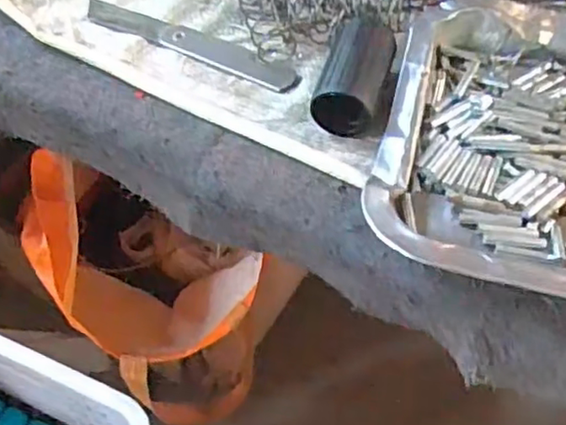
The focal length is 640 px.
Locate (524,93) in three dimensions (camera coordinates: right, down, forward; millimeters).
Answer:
(130, -64, 346)

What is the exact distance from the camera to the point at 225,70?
375 mm

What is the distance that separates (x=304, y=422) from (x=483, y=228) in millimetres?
644

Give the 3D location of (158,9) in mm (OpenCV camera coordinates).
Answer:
(-80, -131, 411)

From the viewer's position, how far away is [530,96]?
34.5 cm

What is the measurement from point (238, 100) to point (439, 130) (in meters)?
0.11

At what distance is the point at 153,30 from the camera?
1.302ft

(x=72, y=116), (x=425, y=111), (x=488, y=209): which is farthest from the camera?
(x=72, y=116)

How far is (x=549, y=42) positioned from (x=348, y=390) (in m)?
0.63

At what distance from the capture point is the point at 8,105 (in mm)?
398

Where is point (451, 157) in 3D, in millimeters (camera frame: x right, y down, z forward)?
(84, -27, 320)

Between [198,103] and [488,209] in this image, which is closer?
[488,209]

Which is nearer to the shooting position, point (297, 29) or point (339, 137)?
point (339, 137)

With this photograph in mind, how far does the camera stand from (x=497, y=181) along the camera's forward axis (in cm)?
31.4

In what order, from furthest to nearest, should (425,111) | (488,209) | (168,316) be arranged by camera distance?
(168,316) → (425,111) → (488,209)

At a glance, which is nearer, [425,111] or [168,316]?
[425,111]

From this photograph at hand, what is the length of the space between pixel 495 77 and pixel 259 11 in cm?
14.5

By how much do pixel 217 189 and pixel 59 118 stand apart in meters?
0.11

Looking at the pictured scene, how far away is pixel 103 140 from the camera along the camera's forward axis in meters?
0.37

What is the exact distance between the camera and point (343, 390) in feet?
2.90

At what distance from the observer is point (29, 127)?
0.41m

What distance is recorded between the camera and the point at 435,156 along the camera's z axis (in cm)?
31.9

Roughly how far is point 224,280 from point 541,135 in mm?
405
